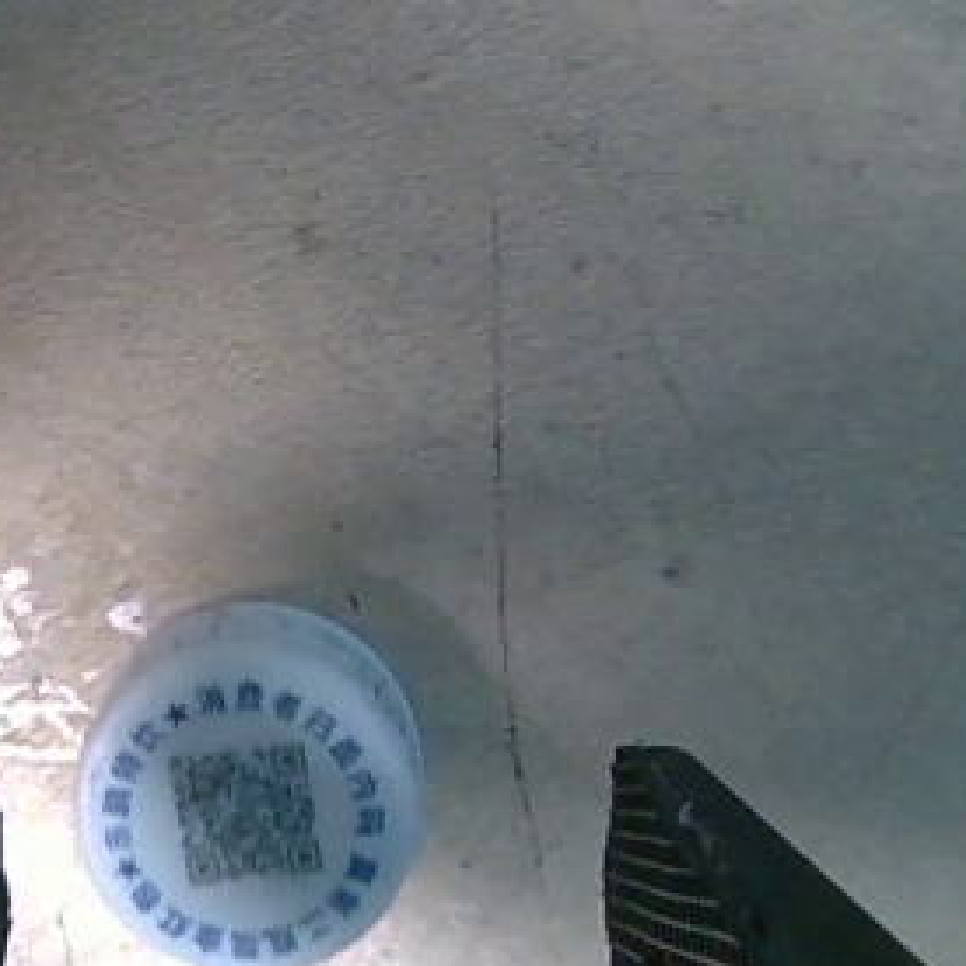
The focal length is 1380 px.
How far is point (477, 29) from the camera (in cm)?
12.1
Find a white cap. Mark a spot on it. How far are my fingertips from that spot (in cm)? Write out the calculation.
Where the fingertips would meet: at (308, 823), depth ≈ 9.6 cm
White cap: at (253, 775), depth ≈ 10.7 cm
Forward = object depth − fingertip depth = 10.7 − 9.6 = 1.1 cm
Right of the fingertips ≈ -0.4 cm
Down from the fingertips ≈ 0.0 cm
Distance = √(forward² + right² + down²) = √(1.1² + (-0.4)² + 0.0²) = 1.2 cm
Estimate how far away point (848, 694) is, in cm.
12.3
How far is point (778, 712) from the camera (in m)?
0.124
